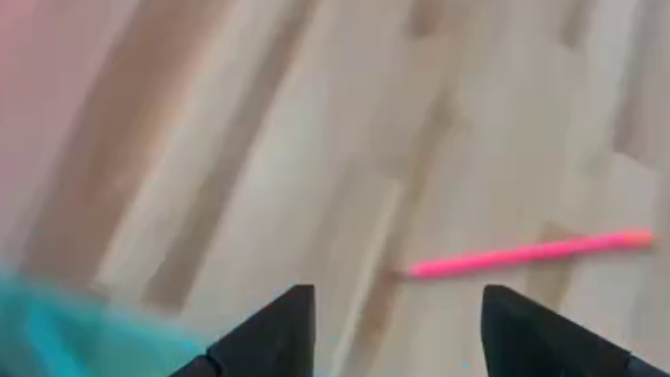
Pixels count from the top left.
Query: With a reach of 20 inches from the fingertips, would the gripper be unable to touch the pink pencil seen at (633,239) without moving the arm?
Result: No
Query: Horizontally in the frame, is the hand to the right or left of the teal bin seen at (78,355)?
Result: Right
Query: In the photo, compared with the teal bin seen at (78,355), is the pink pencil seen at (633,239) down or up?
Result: Up
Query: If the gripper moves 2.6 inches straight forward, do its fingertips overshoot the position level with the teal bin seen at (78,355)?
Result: No
